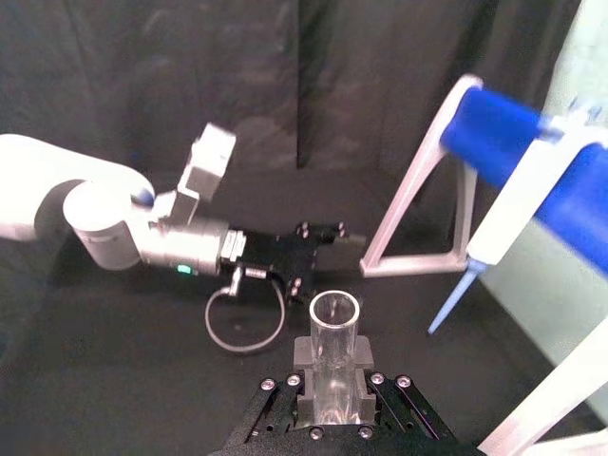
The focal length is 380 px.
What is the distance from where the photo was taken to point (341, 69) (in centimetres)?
70.9

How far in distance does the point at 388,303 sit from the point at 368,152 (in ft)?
1.365

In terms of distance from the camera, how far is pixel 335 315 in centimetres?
14.1

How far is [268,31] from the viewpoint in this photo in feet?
2.105

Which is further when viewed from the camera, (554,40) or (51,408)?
(554,40)

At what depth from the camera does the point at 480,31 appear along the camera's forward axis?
671mm

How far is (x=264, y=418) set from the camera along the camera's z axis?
0.125 m

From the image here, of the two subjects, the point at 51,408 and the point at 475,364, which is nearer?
the point at 51,408

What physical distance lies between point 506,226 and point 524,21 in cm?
53.9

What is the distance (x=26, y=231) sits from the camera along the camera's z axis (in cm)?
36.3

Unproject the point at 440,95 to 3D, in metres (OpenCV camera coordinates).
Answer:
(0.277, -0.269, 0.752)

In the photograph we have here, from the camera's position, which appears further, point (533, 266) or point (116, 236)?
point (533, 266)

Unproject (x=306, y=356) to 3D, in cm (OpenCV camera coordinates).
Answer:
(0.1, 5.0, 14.5)

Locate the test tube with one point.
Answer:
(334, 324)

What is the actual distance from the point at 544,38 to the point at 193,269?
70.0 cm

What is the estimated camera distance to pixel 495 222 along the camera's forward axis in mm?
301

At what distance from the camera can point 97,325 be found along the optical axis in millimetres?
432

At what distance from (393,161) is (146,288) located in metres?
0.581
